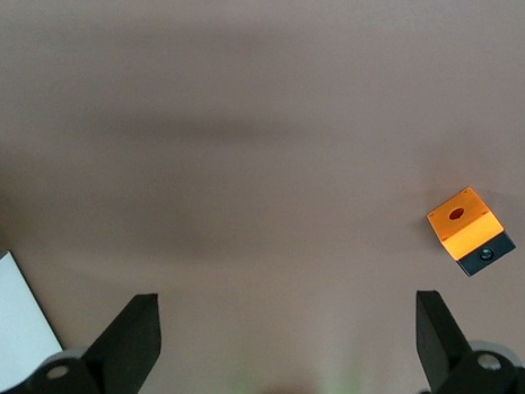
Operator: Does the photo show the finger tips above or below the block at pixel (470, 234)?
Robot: The finger tips appear below the block at pixel (470, 234) in the photo.
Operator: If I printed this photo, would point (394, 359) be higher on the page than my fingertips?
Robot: No.
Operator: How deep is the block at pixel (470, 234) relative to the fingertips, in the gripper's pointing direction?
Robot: The block at pixel (470, 234) lies ahead of the gripper tips, along the gripper axis, by 0.359 m.
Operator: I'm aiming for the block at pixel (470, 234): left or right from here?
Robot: To grasp the block at pixel (470, 234), the jaws have to slide right.
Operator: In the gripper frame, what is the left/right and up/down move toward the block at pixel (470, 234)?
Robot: The sideways and vertical offset from the gripper's axis to the block at pixel (470, 234) is 0.202 m right and 0.097 m down.
